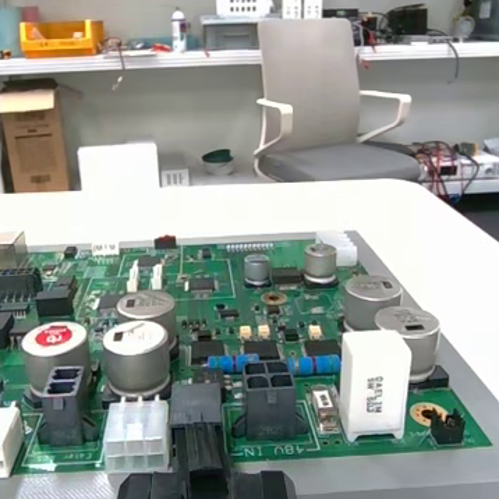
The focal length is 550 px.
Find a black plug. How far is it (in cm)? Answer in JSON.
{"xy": [198, 420], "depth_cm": 12.7}
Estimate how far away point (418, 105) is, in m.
2.919
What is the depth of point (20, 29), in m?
2.423
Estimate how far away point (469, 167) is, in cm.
271.3
